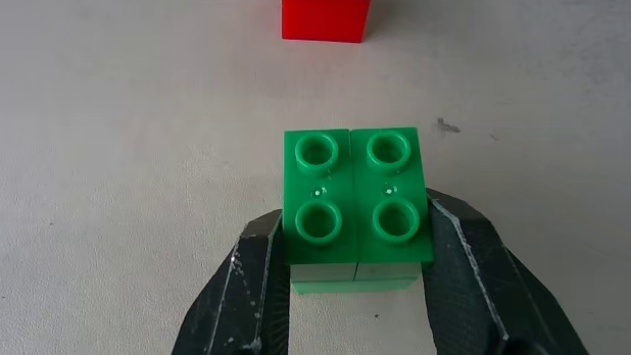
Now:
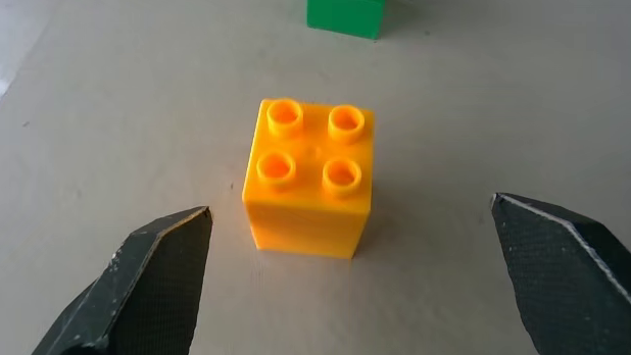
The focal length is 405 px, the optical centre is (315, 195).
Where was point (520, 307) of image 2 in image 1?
on the gripper
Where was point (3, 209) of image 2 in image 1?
out of view
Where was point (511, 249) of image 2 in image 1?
on the gripper
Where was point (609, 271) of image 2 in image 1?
on the gripper
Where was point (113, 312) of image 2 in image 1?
on the gripper
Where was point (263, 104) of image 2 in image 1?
moved
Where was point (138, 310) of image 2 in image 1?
on the gripper
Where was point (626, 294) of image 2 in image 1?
on the gripper
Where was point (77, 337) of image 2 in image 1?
on the gripper
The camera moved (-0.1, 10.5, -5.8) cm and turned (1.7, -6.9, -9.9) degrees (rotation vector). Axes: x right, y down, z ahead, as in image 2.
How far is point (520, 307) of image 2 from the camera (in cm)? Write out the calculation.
Same point in image 1: it moves with the camera, so can't triangulate
Depth by eye ≈ 8.7 cm
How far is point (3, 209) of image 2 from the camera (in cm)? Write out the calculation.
Same point in image 1: out of view, so can't triangulate
Depth by eye ≈ 13.4 cm
